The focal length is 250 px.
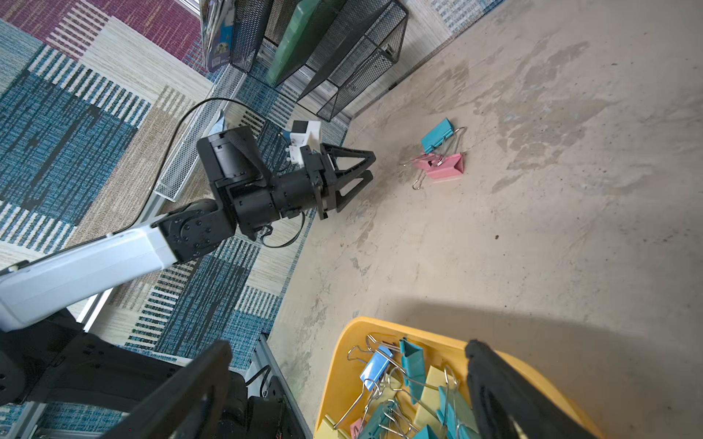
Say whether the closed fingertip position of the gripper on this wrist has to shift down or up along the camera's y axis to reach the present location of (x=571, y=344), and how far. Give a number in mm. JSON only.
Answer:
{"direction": "down", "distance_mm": 37}

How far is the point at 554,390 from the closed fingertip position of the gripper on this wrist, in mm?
121

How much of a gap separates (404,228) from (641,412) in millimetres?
278

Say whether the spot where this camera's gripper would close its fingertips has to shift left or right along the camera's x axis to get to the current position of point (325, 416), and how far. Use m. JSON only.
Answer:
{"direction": "left", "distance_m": 0.026}

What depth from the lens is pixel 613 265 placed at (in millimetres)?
180

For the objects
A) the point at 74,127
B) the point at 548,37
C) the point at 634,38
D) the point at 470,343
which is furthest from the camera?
the point at 74,127

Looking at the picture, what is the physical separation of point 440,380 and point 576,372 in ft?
0.340

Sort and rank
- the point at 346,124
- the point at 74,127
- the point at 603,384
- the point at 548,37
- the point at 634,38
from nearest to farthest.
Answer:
the point at 603,384
the point at 634,38
the point at 548,37
the point at 74,127
the point at 346,124

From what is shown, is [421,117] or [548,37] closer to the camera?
[548,37]

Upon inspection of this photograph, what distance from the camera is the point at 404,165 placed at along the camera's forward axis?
1.545 ft

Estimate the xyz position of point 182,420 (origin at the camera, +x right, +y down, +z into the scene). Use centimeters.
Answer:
(-4.7, 5.4, 7.0)

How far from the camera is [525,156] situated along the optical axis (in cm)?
27.1

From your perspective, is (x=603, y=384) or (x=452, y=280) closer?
(x=603, y=384)

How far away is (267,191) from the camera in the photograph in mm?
339

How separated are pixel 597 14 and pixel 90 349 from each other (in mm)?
703

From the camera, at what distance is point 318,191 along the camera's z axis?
34.7 cm

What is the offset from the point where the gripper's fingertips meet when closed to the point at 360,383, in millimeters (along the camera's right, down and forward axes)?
(15, 144, 214)

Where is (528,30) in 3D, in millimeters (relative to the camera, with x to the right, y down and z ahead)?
(252, -242, 343)

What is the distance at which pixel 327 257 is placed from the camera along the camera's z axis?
23.27 inches

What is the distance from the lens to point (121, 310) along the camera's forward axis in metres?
0.607

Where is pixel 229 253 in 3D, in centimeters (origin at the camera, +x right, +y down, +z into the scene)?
(-34.6, 9.9, 72.8)

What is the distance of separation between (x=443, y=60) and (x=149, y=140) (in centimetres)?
73.6

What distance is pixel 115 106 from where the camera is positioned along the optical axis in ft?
2.010

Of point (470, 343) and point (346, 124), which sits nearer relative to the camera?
point (470, 343)

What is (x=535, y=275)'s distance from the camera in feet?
0.717

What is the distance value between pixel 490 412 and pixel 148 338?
815 mm

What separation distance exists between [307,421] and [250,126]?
2.355ft
